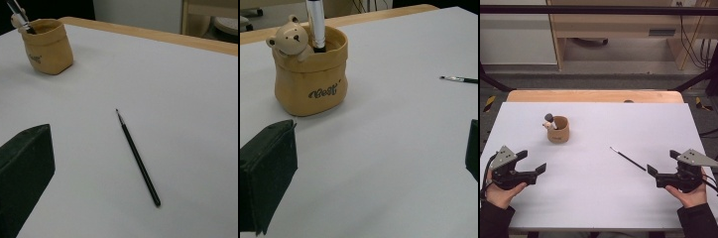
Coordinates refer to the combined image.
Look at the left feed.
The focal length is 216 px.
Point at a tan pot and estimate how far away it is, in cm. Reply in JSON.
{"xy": [47, 45], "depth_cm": 36.2}
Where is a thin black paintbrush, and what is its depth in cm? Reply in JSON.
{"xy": [138, 158], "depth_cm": 24.1}
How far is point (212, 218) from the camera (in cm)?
19.0
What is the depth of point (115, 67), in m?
0.400
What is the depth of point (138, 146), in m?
0.258
